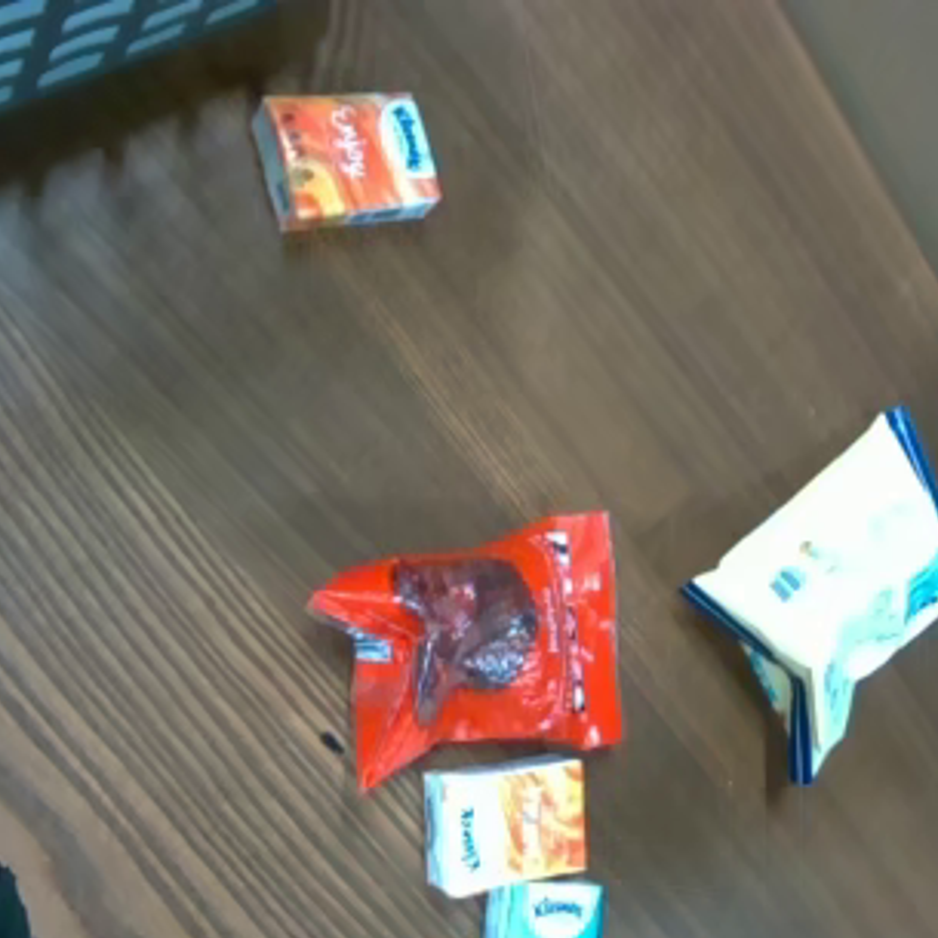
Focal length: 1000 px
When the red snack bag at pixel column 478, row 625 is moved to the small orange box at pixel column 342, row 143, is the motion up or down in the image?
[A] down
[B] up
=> B
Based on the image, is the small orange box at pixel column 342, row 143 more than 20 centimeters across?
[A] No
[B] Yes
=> A
